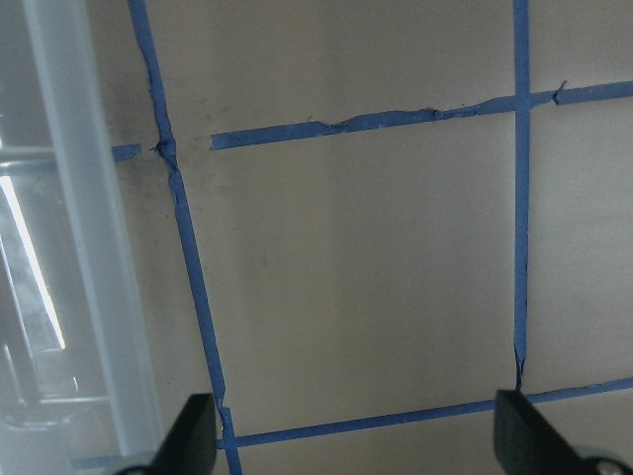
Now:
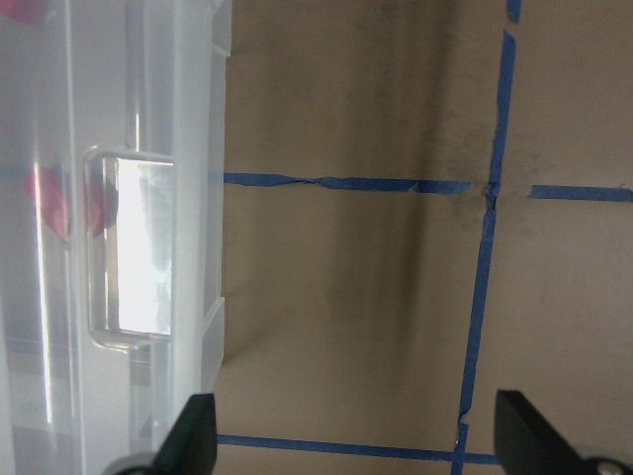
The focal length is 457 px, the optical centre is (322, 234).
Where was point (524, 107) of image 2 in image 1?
[172, 45]
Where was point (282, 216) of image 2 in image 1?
out of view
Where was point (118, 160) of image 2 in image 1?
out of view
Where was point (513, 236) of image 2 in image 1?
[209, 196]
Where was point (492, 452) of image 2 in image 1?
[264, 430]
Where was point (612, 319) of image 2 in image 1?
[344, 266]
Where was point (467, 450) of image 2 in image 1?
[236, 434]
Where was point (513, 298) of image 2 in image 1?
[232, 264]
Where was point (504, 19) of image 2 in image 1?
out of view
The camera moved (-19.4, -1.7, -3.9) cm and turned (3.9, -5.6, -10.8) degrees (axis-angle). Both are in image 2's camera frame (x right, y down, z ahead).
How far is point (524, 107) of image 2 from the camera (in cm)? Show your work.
Match in image 1: (172, 45)
Lens distortion: small
Without the rotation = (172, 45) rotated by (-3.9, 5.6, 10.8) degrees = (256, 65)
Disparity in x = 256 - 524 = -268 px
Pixels from centre = 256 - 322 = -66 px
Depth = (focal length * move right - pixels from centre * move ahead) / disparity = (457 * (-19.4) - (-66) * (-3.9)) / (-268) = (-8865.8 - 257.4) / (-268) = -9123.2 / (-268) = 34.0 cm
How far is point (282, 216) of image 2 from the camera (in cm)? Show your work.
Match in image 1: out of view, so can't triangulate
Estimated depth ~ 37.1 cm
